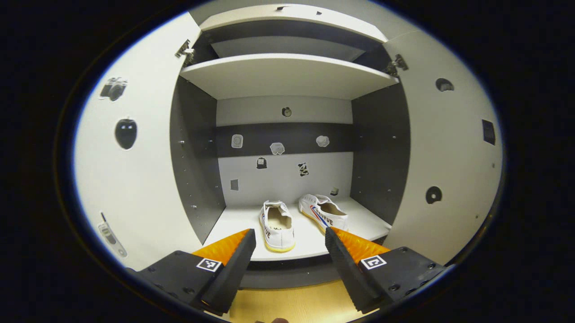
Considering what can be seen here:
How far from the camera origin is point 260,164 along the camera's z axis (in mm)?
473

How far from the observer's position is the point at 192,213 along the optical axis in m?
0.226

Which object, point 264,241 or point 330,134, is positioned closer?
point 264,241

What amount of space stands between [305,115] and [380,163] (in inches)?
11.77

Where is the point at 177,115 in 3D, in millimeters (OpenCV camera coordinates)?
(-206, -98, 195)

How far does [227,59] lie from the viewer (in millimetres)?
194

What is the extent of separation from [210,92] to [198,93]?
76mm

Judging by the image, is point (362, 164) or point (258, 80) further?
point (362, 164)

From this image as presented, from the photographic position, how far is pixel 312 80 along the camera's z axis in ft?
1.069

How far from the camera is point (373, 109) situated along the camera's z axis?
353 mm

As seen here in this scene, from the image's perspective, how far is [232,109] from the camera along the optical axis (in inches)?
17.14

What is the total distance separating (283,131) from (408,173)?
0.394 meters

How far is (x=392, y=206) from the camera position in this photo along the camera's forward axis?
0.281 metres

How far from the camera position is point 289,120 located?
1.524 ft

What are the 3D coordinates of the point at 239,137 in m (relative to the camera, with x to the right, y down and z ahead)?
(-0.159, -0.091, 0.451)

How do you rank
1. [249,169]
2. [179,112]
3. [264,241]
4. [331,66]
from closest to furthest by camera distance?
[179,112] < [331,66] < [264,241] < [249,169]

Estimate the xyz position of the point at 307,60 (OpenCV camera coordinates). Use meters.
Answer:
(0.041, -0.234, 0.219)

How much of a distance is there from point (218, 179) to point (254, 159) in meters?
0.146

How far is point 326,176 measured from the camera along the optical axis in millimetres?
505

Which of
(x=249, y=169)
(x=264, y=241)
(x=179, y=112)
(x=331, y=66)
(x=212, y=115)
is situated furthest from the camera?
(x=249, y=169)

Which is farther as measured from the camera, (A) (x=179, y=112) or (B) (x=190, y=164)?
(B) (x=190, y=164)

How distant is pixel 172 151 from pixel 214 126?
26.2 centimetres

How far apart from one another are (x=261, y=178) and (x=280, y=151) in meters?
0.121
